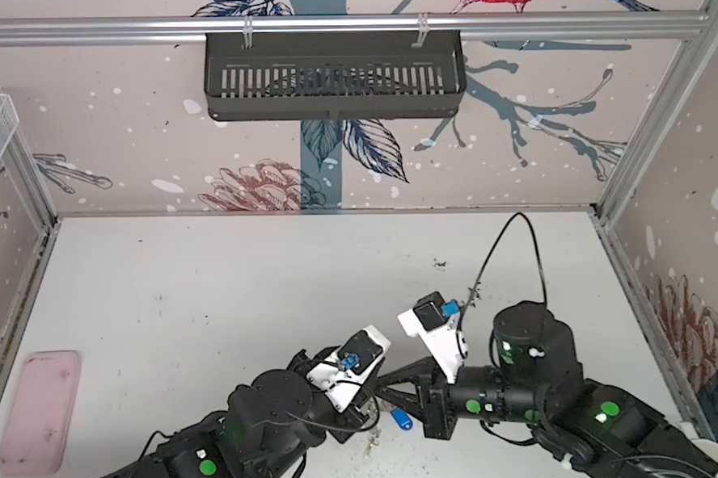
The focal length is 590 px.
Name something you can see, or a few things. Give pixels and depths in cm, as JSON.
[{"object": "dark grey hanging shelf basket", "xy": [249, 77], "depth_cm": 97.3}]
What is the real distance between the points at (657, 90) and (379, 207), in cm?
55.5
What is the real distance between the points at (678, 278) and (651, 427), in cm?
63.8
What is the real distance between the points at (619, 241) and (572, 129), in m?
0.282
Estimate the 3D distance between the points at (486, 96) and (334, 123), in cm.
28.7
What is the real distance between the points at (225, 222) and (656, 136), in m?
0.864
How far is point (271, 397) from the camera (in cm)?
52.4
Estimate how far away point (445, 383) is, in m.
0.620
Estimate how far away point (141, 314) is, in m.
1.092
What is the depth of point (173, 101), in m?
1.111
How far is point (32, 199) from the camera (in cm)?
123.3
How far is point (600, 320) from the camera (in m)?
1.081
